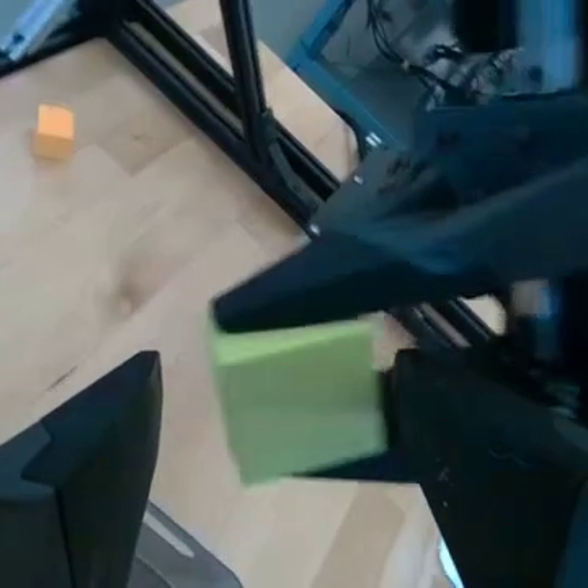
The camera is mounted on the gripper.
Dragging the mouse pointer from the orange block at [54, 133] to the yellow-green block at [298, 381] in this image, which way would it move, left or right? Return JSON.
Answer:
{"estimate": "right"}
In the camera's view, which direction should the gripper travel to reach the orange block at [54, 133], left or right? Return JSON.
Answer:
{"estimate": "left"}
